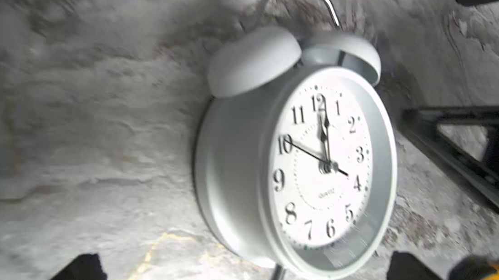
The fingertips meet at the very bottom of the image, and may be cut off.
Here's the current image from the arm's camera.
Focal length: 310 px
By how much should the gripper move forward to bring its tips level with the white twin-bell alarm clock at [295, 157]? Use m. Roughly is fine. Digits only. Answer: 0.06
